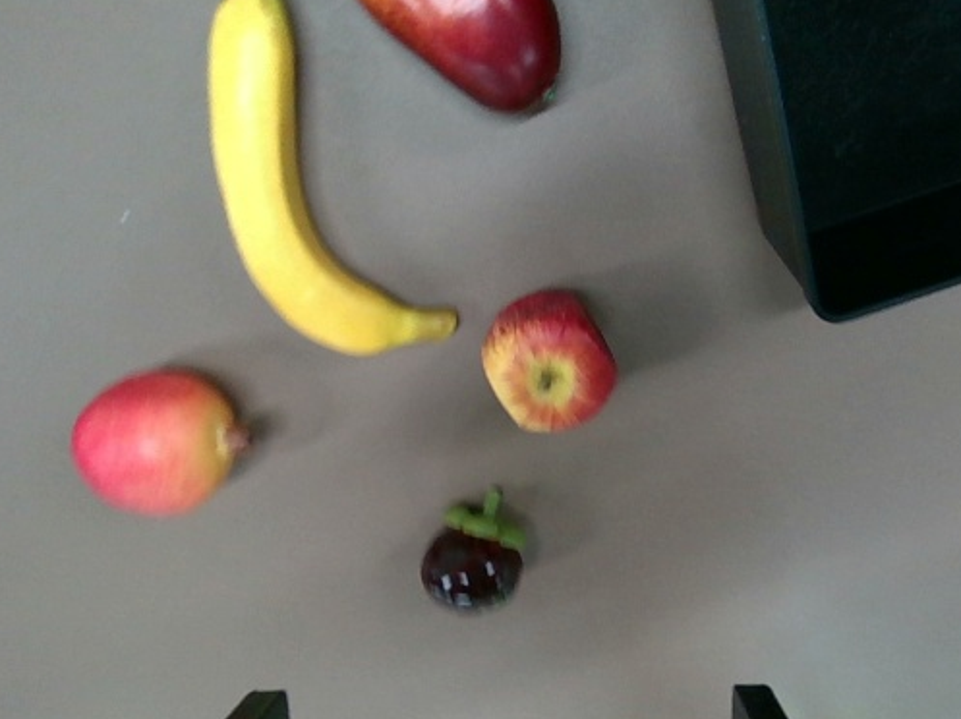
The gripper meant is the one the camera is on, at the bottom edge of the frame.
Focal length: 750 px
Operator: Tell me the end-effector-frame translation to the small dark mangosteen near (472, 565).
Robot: Left 4.3 cm / down 4.7 cm / forward 27.6 cm
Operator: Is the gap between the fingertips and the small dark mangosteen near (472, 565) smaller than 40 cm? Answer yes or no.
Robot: Yes
